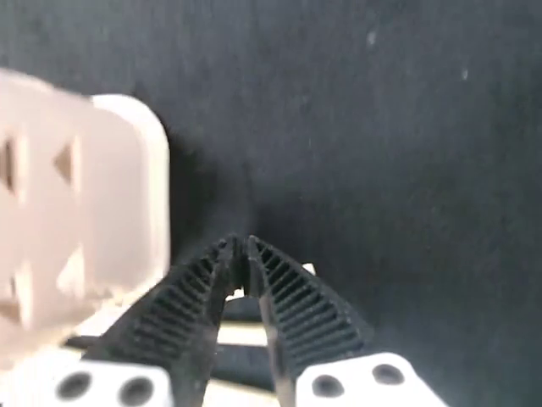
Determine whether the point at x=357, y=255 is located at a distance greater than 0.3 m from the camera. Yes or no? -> No
